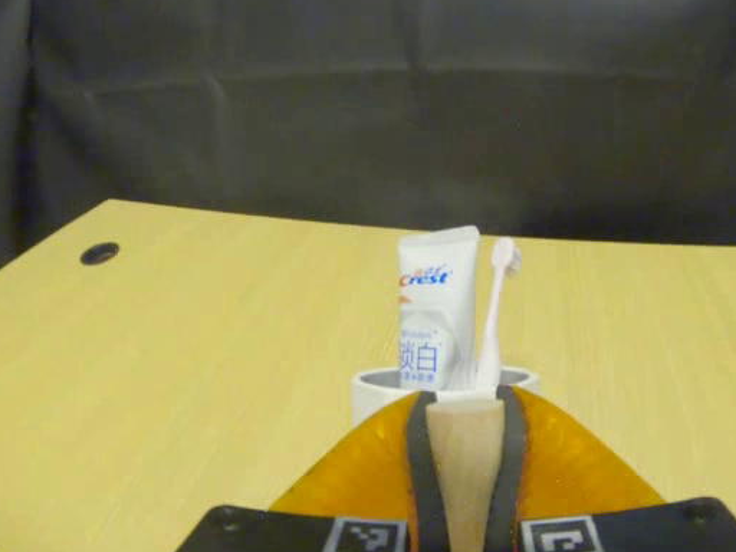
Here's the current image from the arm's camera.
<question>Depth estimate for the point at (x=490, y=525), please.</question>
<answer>I'd estimate 8.3 centimeters.</answer>
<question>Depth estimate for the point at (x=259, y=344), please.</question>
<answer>I'd estimate 41.2 centimeters.</answer>
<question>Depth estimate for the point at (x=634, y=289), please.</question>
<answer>I'd estimate 41.3 centimeters.</answer>
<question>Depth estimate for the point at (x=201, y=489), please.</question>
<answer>I'd estimate 28.1 centimeters.</answer>
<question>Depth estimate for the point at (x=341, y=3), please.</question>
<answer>I'd estimate 52.5 centimeters.</answer>
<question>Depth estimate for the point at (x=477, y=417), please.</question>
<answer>I'd estimate 12.6 centimeters.</answer>
